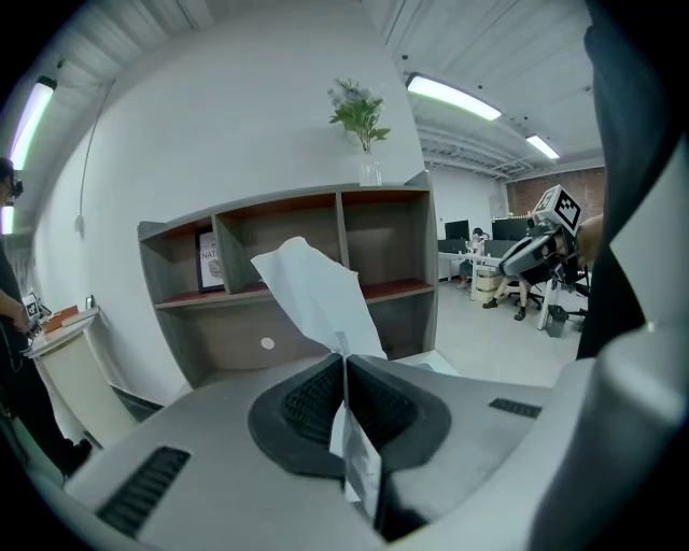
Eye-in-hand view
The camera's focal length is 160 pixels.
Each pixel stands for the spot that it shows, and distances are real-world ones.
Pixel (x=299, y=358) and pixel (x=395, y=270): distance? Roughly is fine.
Taking depth into account, pixel (x=299, y=358) and pixel (x=395, y=270) are 478 millimeters apart.
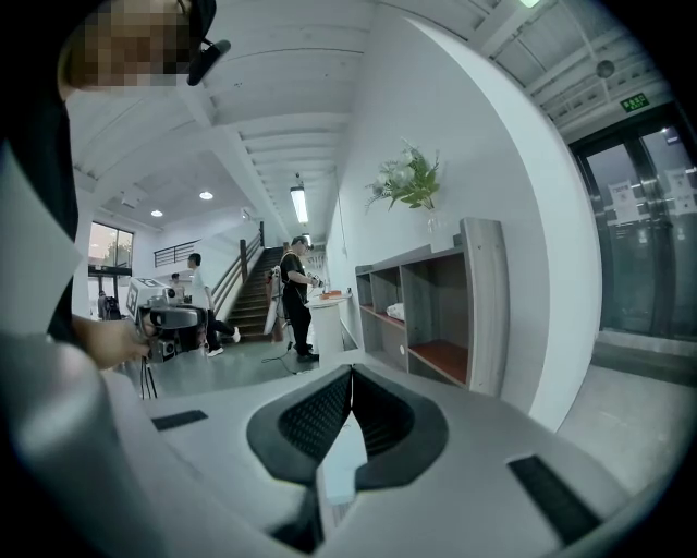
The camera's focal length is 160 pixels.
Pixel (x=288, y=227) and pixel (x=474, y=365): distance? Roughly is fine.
Taking depth into account, pixel (x=288, y=227) and pixel (x=474, y=365) are 4143 millimeters apart.
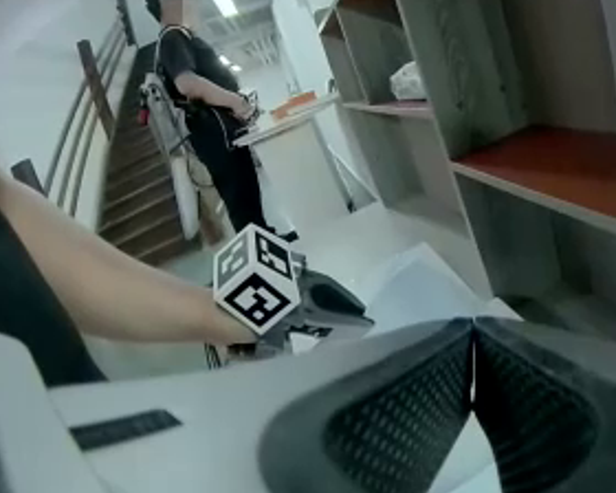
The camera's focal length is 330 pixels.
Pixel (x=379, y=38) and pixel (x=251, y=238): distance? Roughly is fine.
Taking depth into account, pixel (x=379, y=38) and pixel (x=251, y=238) are 445 millimeters apart.
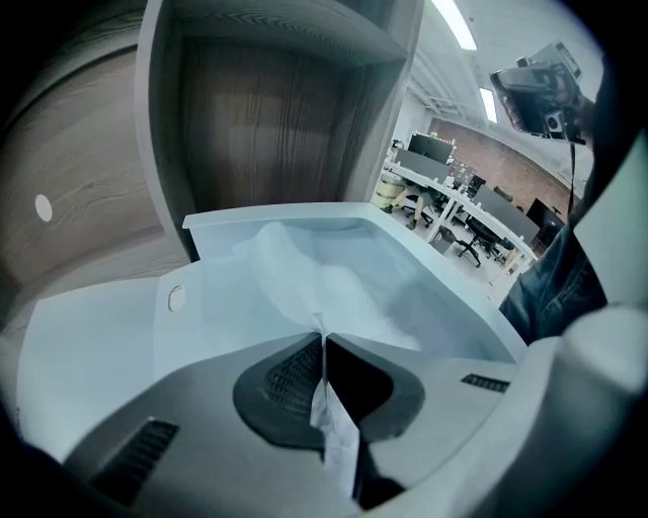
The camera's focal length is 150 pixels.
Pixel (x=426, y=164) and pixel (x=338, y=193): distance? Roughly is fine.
Taking depth into account, pixel (x=426, y=164) and pixel (x=338, y=193) are 2093 millimeters apart.
